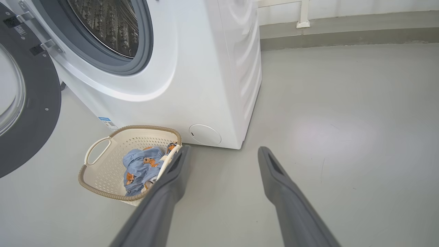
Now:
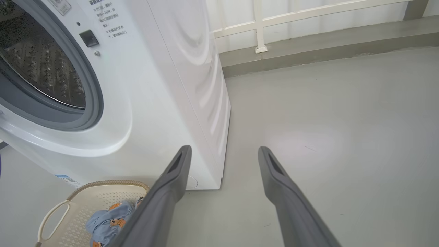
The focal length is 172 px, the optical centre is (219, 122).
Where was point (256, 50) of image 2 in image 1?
[298, 25]
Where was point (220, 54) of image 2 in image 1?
[259, 25]
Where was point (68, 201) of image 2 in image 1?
[109, 137]
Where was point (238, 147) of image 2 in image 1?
[263, 117]
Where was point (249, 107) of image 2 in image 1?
[280, 82]
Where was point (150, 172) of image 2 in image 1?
[181, 122]
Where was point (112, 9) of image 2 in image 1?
out of view
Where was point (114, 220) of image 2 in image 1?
[146, 158]
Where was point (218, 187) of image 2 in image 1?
[239, 147]
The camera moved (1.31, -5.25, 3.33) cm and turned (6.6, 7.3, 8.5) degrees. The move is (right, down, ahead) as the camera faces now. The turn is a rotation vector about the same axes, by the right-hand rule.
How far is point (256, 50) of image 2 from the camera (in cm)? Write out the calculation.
Match in image 1: (298, 25)
Lens distortion: small
Without the rotation = (298, 25) rotated by (-6.6, -7.3, -8.5) degrees = (257, 45)
Disparity in y = 45 - 50 = -5 px, too small to triangulate
Estimated depth: about 103.1 cm
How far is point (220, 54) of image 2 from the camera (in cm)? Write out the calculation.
Match in image 1: (259, 25)
Lens distortion: small
Without the rotation = (259, 25) rotated by (-6.6, -7.3, -8.5) degrees = (223, 48)
Disparity in y = 48 - 54 = -6 px, too small to triangulate
Estimated depth: about 116.5 cm
